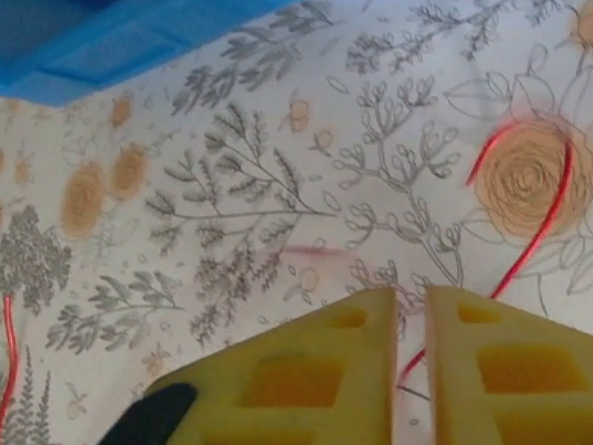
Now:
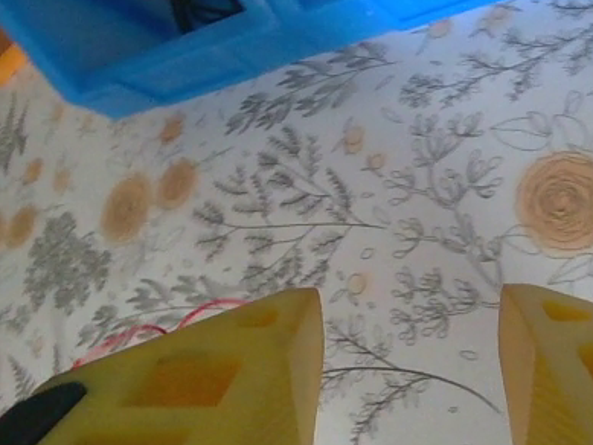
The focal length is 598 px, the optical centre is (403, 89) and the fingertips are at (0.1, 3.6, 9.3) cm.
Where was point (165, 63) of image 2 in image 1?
[84, 45]
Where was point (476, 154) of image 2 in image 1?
[429, 126]
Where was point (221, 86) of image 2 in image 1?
[160, 62]
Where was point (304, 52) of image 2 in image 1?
[233, 20]
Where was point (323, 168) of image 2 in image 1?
[270, 149]
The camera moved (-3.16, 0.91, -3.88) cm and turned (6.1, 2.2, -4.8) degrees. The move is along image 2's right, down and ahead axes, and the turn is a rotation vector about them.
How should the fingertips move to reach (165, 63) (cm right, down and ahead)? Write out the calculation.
In image 1: (84, 45)
Lens distortion: small
Without the rotation = (84, 45) rotated by (-6.1, -2.2, 4.8) degrees = (58, 80)
Disparity in x = 58 − 165 = -107 px
Pixels from centre = 58 − 403 = -345 px
Depth = (focal length × move right − pixels from centre × move ahead) ÷ disparity = (598 × (-3.16) − (-345) × (-3.88)) ÷ (-107) = (-1889.68 − 1338.6) ÷ (-107) = -3228.28 ÷ (-107) = 30.2 cm
Right of the camera = (x − centre x) × depth ÷ focal length = (165 − 403) × 30.2 ÷ 598 = -12.0 cm
Down from the camera = (y − centre y) × depth ÷ focal length = (63 − 89) × 30.2 ÷ 598 = -1.3 cm
Offset = (right, down, depth) − fingertips = (-12.0, -1.3, 30.2) − (0.1, 3.6, 9.3) = (-12.1, -4.9, 20.9) cm
If I closed now, would that point be between the fingertips? no
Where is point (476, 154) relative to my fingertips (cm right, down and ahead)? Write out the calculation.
In image 1: (429, 126)
Lens distortion: small
Without the rotation = (429, 126) rotated by (-6.1, -2.2, 4.8) degrees = (400, 192)
Disparity in x = 400 − 476 = -76 px
Pixels from centre = 400 − 403 = -3 px
Depth = (focal length × move right − pixels from centre × move ahead) ÷ disparity = (598 × (-3.16) − (-3) × (-3.88)) ÷ (-76) = (-1889.68 − 11.64) ÷ (-76) = -1901.32 ÷ (-76) = 25.0 cm
Right of the camera = (x − centre x) × depth ÷ focal length = (476 − 403) × 25.0 ÷ 598 = 3.1 cm
Down from the camera = (y − centre y) × depth ÷ focal length = (154 − 89) × 25.0 ÷ 598 = 2.7 cm
Offset = (right, down, depth) − fingertips = (3.1, 2.7, 25.0) − (0.1, 3.6, 9.3) = (3.0, -0.9, 15.7) cm
If I closed now, would that point be between the fingertips? no
